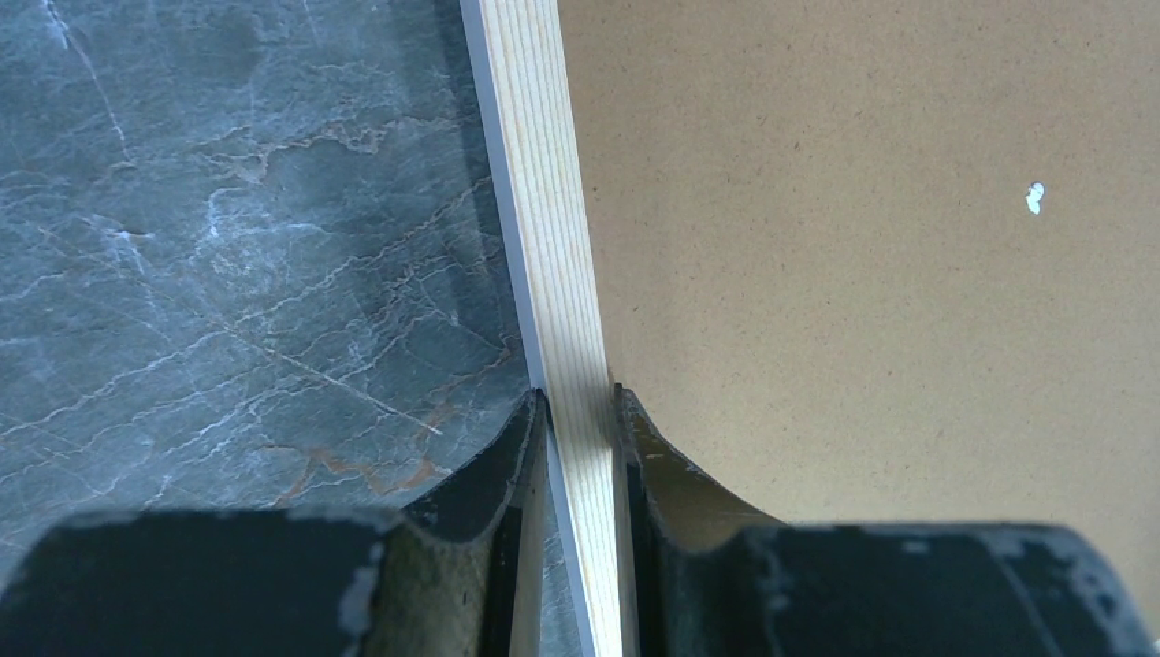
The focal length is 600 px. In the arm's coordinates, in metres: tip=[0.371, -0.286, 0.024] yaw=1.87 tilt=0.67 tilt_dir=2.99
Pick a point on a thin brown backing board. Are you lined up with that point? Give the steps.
Thin brown backing board: at (884, 336)
Going straight down, the gripper lands at: (575, 396)
Offset right in the picture ~ 0.095 m
Offset up in the picture ~ 0.008 m
Picture right, in the arm's axes = (cos(yaw), sin(yaw)) = (cos(1.87), sin(1.87)) = (-0.295, 0.956)
Picture up, in the arm's axes = (-sin(yaw), cos(yaw)) = (-0.956, -0.295)
Move = offset right * picture right + offset up * picture up = 0.095 * (-0.295, 0.956) + 0.008 * (-0.956, -0.295) = (-0.036, 0.088) m
New position = tip + move = (0.371, -0.286) + (-0.036, 0.088) = (0.335, -0.198) m
Length of the move = sqrt((-0.036)**2 + 0.088**2) = 0.095 m
Lined up (within 0.02 m)? 0.095 >= 0.02, so no
